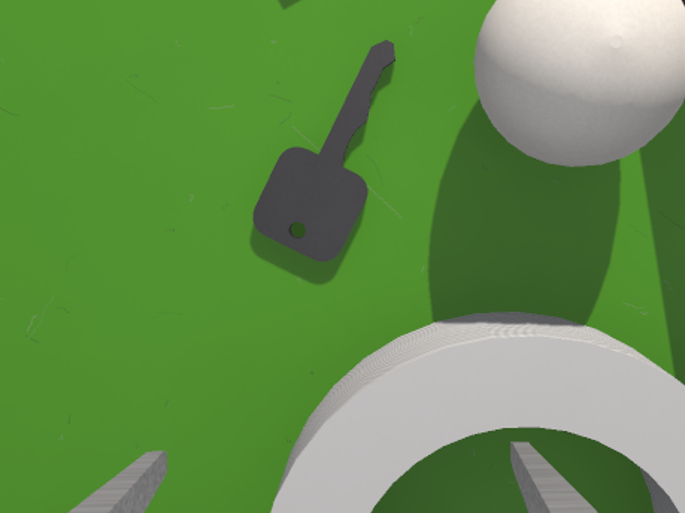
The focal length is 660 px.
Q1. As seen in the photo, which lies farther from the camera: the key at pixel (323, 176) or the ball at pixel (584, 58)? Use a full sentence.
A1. Given the key at pixel (323, 176) and the ball at pixel (584, 58), the farther one from the lens is the key.

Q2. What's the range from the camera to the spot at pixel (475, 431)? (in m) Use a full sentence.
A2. From the lens, the spot at pixel (475, 431) is about 0.139 m away.

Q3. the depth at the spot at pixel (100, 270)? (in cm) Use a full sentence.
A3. Seen from the camera, the spot at pixel (100, 270) lies at a depth of 16.4 cm.

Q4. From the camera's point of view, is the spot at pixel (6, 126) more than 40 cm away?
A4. No

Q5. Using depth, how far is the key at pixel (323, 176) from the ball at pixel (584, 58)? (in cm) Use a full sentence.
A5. Taking depth into account, the key at pixel (323, 176) and the ball at pixel (584, 58) are 6.6 cm apart.

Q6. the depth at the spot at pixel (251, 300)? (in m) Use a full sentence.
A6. The spot at pixel (251, 300) appears at a camera distance of 0.163 m.

